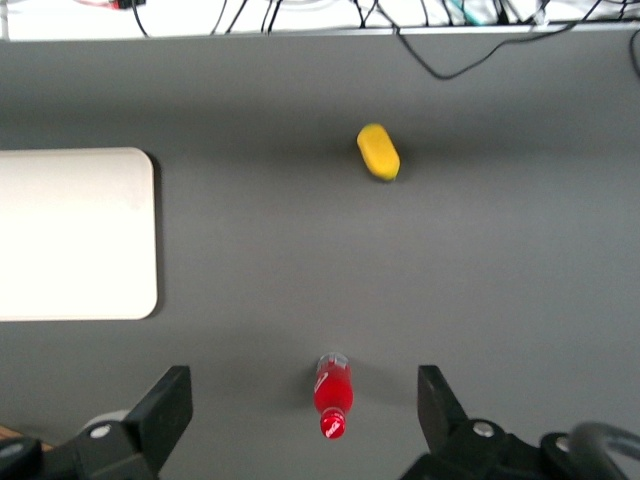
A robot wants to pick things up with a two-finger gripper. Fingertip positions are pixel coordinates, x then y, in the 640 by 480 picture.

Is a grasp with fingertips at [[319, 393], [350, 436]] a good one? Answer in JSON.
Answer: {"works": true}

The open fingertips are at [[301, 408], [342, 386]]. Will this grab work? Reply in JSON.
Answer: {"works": false, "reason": "misses"}

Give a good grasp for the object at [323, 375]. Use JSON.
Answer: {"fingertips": [[315, 432], [356, 410]]}

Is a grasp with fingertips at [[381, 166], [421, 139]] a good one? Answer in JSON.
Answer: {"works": false, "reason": "finger_hits_object"}

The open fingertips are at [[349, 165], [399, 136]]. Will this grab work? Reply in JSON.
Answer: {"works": true}

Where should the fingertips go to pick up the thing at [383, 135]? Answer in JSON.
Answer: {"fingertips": [[350, 152], [403, 159]]}

